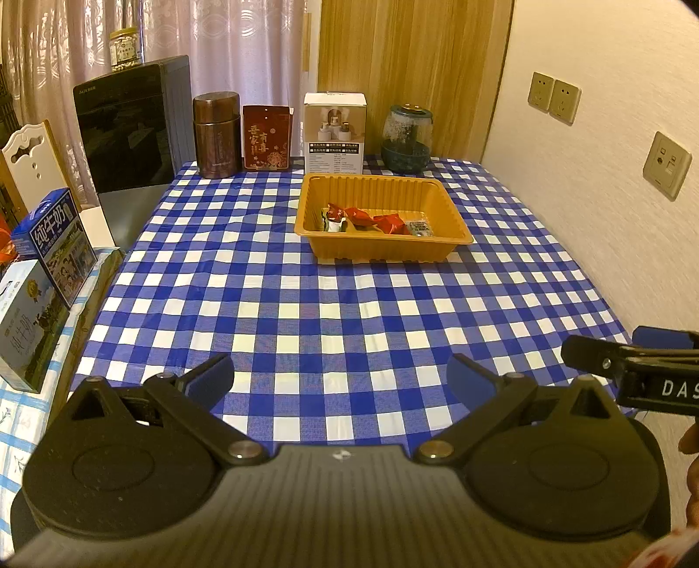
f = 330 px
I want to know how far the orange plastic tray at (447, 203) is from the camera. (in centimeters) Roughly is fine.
55
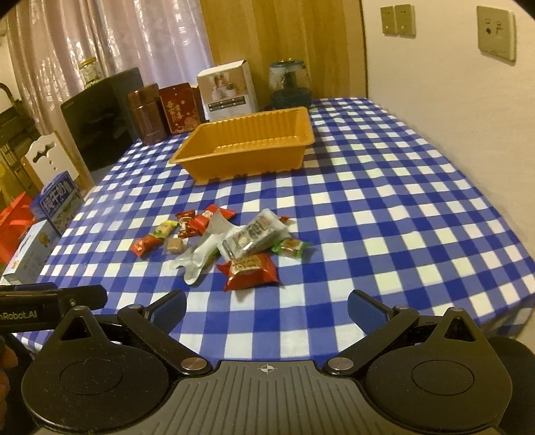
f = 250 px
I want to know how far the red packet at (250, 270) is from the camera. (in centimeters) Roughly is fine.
26
